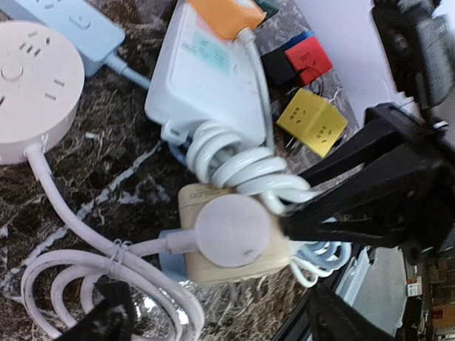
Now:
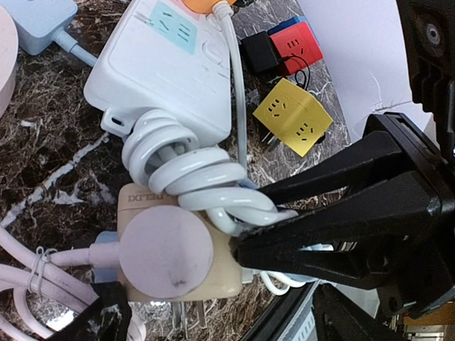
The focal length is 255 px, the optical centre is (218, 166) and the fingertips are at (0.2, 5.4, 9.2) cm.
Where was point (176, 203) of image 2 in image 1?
[235, 192]
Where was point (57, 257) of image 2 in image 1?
[134, 247]
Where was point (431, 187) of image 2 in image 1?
[422, 151]
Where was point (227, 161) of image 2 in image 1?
[271, 156]
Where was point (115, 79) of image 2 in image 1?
[176, 97]
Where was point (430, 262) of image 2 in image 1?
[436, 214]
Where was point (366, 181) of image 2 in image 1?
[373, 157]
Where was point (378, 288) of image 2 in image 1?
[399, 245]
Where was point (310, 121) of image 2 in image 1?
[327, 125]
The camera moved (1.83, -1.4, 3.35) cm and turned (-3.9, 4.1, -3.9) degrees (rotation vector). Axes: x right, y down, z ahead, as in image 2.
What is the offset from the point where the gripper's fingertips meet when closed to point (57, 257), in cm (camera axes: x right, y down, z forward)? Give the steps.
In image 1: (134, 247)
Lens distortion: too large to triangulate
Estimated depth ≈ 9.5 cm
Right of the camera ≈ -7.3 cm
Down from the camera ≈ 4.1 cm
Offset = (right, down, depth) − fingertips = (-7.3, 4.1, 9.5) − (0.2, 5.4, 9.2) = (-7.5, -1.3, 0.3) cm
Between the fingers? no
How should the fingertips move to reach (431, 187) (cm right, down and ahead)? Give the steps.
In image 1: (422, 151)
Lens distortion: too large to triangulate
Estimated depth ≈ 7.3 cm
Right of the camera ≈ 8.2 cm
Down from the camera ≈ 0.8 cm
Offset = (right, down, depth) − fingertips = (8.2, 0.8, 7.3) − (0.2, 5.4, 9.2) = (8.0, -4.6, -1.9) cm
Between the fingers? no
